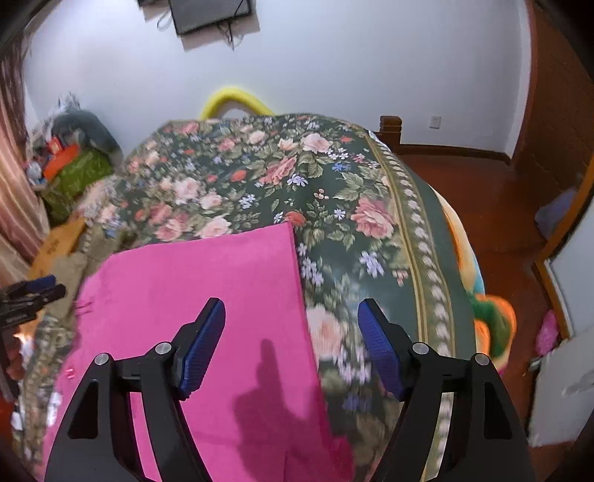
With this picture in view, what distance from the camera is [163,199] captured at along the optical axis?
405 mm

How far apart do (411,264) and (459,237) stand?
79mm

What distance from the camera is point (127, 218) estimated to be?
43.6 centimetres

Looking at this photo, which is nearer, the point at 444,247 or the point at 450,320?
the point at 450,320

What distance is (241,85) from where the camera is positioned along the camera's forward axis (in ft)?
3.322

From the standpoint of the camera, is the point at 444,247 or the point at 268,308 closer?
the point at 268,308

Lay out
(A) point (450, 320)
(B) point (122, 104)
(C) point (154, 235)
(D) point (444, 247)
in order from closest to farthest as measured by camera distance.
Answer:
(A) point (450, 320) → (D) point (444, 247) → (C) point (154, 235) → (B) point (122, 104)

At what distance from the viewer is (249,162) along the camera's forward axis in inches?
14.75

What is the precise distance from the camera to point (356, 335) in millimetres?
187

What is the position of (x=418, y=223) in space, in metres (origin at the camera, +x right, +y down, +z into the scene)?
(0.146, -0.026, 0.234)

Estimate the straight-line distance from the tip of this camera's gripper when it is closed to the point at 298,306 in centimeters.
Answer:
6.1

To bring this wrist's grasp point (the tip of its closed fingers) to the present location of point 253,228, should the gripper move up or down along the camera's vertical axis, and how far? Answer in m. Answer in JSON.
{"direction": "up", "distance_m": 0.056}

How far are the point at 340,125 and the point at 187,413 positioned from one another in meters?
0.475

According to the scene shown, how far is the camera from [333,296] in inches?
8.22

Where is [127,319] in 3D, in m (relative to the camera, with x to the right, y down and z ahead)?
(-0.180, 0.081, 0.197)

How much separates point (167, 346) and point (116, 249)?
36.9cm

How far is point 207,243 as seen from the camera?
0.236 metres

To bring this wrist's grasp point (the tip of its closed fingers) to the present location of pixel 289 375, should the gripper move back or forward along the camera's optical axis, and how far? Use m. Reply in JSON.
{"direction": "forward", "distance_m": 0.028}

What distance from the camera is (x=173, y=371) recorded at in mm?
63

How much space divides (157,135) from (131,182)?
166 mm

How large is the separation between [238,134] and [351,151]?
0.958 ft

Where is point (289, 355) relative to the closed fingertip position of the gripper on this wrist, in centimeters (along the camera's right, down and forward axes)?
(-0.2, 5.0, 3.8)

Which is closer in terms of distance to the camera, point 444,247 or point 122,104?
point 444,247

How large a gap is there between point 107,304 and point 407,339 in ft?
0.979

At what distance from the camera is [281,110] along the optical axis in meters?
1.148

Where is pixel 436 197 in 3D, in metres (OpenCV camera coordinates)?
(0.184, -0.060, 0.243)

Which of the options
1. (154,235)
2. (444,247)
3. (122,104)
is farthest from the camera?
(122,104)
